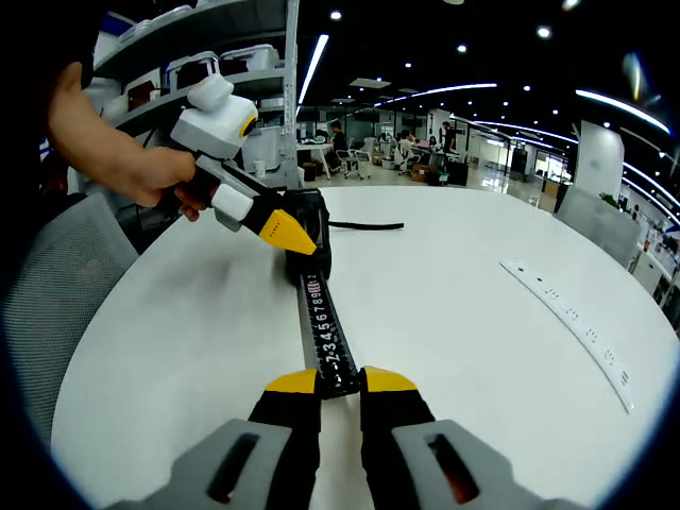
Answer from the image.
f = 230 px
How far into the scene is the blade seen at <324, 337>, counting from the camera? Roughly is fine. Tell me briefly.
About 14 centimeters.
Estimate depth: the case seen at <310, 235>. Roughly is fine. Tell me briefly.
About 20 centimeters.
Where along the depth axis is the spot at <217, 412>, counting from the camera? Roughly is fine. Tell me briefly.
Looks like 11 centimeters.
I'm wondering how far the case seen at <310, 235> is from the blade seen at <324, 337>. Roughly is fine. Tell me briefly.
It comes to 10 centimeters.
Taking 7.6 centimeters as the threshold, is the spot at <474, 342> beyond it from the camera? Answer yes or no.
yes
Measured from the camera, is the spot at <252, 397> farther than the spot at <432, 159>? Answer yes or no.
no
